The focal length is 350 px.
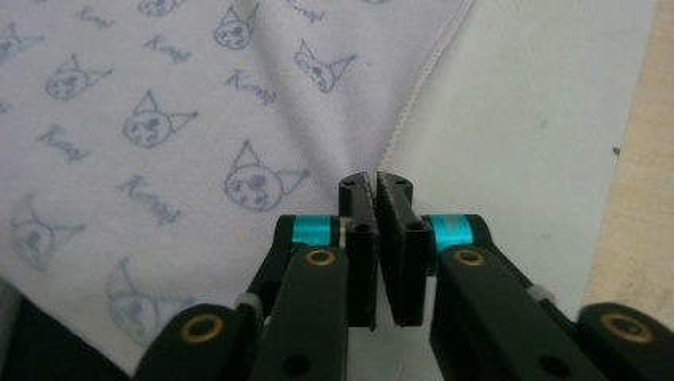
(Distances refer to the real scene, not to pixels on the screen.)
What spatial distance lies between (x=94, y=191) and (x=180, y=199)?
34 millimetres

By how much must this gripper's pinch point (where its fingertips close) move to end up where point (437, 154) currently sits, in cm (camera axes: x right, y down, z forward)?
(2.7, -1.9, 0.9)

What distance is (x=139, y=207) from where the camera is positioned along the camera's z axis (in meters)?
0.117

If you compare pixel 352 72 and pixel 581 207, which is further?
pixel 352 72

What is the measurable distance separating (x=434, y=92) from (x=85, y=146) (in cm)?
13.9

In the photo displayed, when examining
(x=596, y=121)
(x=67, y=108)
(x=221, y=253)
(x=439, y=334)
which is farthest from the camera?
(x=67, y=108)

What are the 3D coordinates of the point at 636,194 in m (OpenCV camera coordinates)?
(0.106, 0.002, 0.121)

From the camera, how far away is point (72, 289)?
10.1 cm

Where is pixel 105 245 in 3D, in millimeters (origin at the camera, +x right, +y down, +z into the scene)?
(-72, 17, 107)

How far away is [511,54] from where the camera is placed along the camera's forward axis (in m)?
0.143

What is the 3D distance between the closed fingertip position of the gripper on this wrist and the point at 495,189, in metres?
0.048

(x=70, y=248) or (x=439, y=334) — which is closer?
(x=439, y=334)

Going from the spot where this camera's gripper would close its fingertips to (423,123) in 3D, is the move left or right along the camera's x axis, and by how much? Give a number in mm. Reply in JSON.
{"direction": "right", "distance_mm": 23}

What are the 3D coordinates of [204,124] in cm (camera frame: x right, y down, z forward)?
(-5.2, -2.6, 13.6)

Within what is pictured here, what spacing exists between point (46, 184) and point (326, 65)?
0.380 ft

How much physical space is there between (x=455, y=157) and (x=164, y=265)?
0.105m

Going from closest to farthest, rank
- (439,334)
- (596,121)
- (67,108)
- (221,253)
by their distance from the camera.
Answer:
(439,334)
(221,253)
(596,121)
(67,108)

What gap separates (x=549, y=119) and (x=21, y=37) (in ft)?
0.832

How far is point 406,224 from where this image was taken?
7.6cm

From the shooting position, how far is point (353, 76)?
145mm

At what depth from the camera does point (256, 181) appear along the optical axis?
116mm

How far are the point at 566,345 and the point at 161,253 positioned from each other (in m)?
0.103

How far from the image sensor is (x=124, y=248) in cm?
10.6

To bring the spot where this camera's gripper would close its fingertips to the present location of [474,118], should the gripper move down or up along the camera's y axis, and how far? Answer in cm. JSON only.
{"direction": "up", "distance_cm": 3.4}

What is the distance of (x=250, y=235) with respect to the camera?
106 mm

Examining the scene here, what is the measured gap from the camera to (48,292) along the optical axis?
102mm
